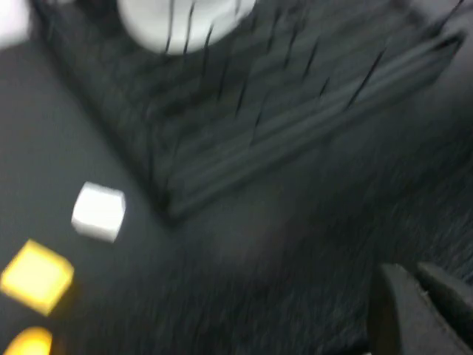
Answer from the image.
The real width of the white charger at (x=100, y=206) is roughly 4 centimetres.
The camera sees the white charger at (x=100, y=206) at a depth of 40 centimetres.
